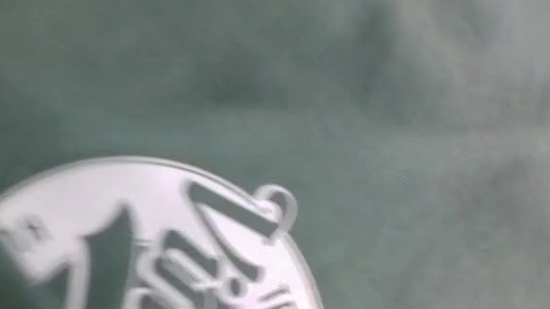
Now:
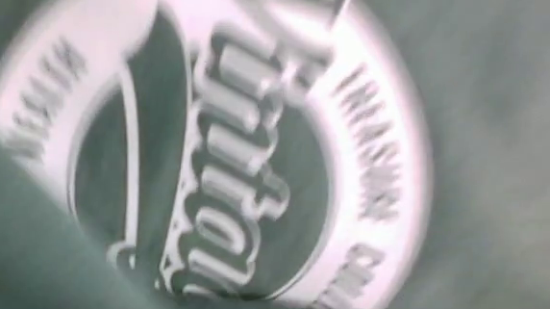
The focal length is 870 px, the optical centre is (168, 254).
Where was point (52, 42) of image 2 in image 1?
[25, 214]
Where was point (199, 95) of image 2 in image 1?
[142, 281]
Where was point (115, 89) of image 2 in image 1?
[67, 265]
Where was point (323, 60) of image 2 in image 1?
[253, 276]
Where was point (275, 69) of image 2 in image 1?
[211, 275]
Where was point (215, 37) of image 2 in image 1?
[164, 239]
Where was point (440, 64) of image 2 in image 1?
[351, 297]
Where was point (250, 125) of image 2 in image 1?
out of view
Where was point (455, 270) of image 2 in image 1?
out of view
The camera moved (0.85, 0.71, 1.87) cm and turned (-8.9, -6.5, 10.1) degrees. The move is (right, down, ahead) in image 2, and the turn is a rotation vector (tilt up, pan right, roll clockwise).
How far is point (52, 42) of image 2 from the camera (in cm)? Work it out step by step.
Match in image 1: (25, 214)
Lens distortion: small
With the camera's turn undone = (25, 214) rotated by (8.9, 6.5, -10.1) degrees = (106, 96)
Disparity in x = 106 − 52 = 54 px
Pixels from centre = 106 − 168 = -62 px
Depth = (focal length × move right − pixels from centre × move ahead) / disparity = (870 × 0.85 − (-62) × 1.87) / 54 = (739.5 − (-115.94)) / 54 = 855.44 / 54 = 15.8 cm
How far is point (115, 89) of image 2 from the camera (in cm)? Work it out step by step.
Match in image 1: (67, 265)
Lens distortion: small
With the camera's turn undone = (67, 265) rotated by (8.9, 6.5, -10.1) degrees = (157, 139)
Disparity in y = 139 − 89 = 50 px
Pixels from centre = 139 − 254 = -115 px
Depth = (focal length × move down − pixels from centre × move ahead) / disparity = (870 × 0.71 − (-115) × 1.87) / 50 = (617.7 − (-215.05)) / 50 = 832.75 / 50 = 16.7 cm
